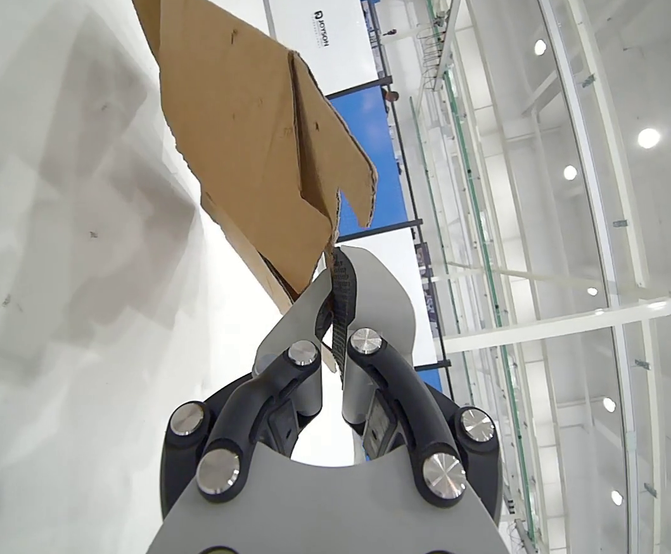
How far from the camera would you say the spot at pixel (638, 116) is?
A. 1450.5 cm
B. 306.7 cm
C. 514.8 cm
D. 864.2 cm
B
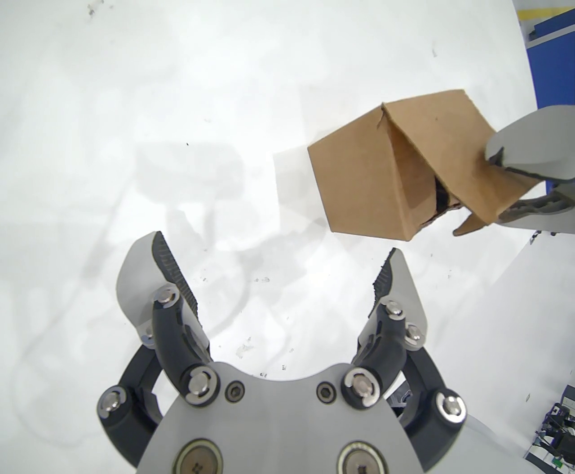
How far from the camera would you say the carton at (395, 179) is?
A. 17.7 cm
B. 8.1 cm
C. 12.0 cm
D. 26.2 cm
C
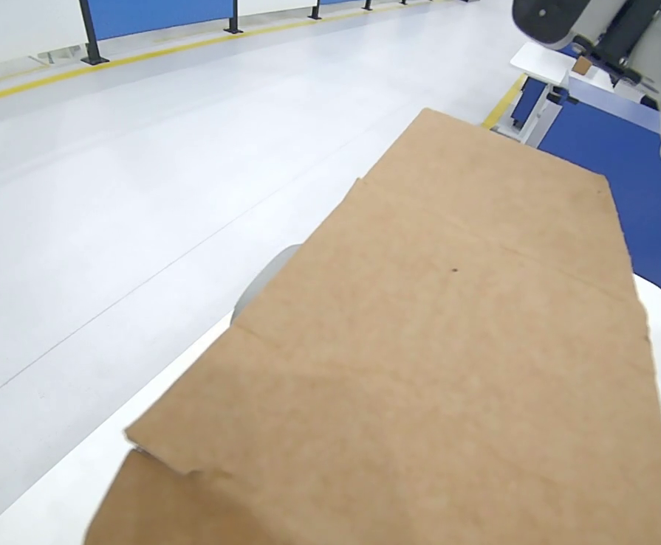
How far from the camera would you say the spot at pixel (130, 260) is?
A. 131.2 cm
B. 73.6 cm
A
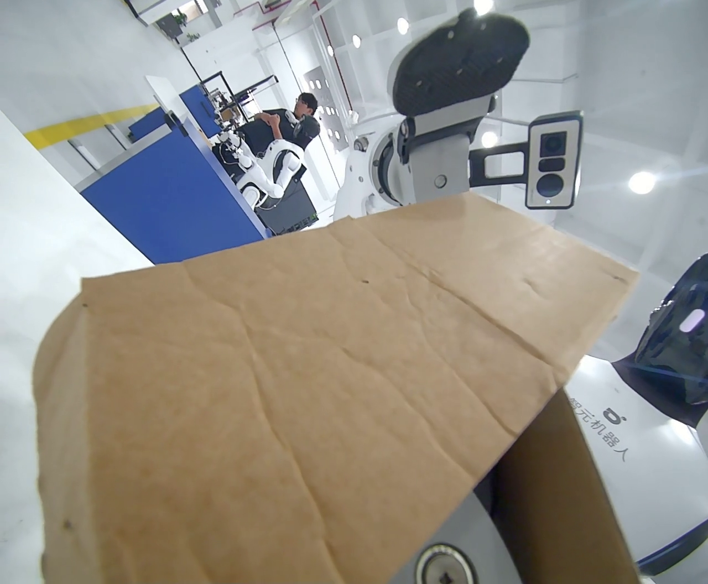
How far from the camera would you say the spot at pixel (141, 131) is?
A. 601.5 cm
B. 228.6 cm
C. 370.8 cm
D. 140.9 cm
B
